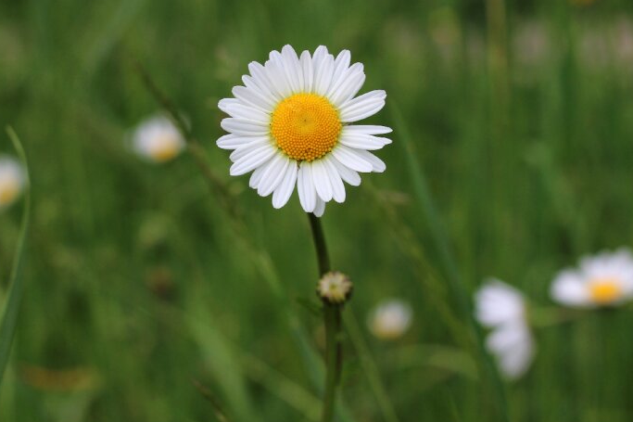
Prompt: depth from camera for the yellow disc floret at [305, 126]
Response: 30.8 centimetres.

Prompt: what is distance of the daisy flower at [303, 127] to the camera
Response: 30.8 centimetres.

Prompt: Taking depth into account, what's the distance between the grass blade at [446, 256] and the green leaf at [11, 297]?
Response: 11.8 centimetres.

